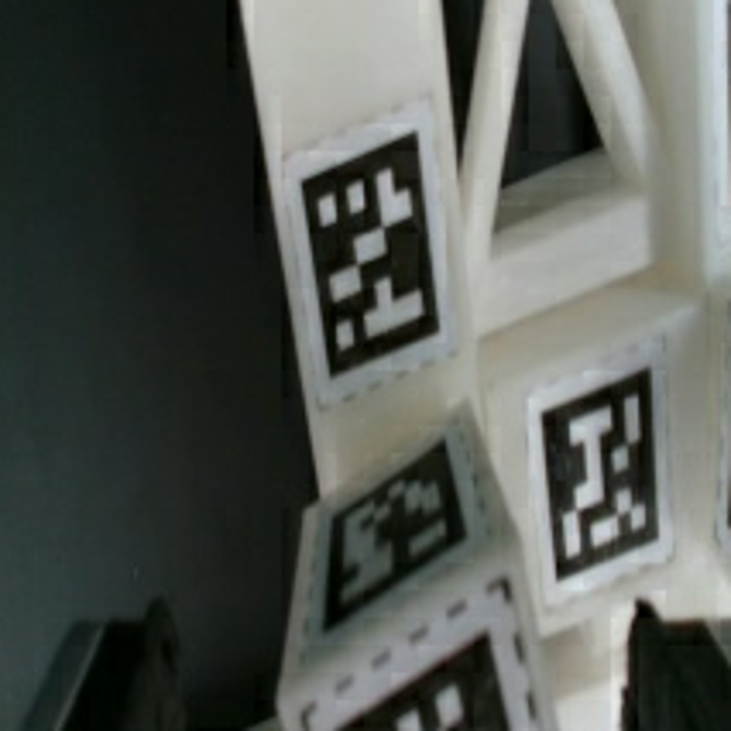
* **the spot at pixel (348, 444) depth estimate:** 10 cm.
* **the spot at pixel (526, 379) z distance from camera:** 10 cm.
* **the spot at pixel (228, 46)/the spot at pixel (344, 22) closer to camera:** The spot at pixel (344, 22).
